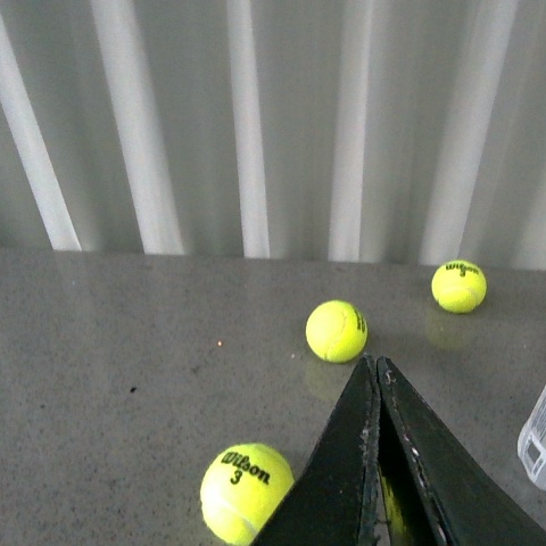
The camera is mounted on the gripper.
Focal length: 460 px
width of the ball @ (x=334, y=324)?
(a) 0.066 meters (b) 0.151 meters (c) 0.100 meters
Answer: (a)
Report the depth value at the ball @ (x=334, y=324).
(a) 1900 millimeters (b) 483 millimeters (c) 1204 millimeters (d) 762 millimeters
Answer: (b)
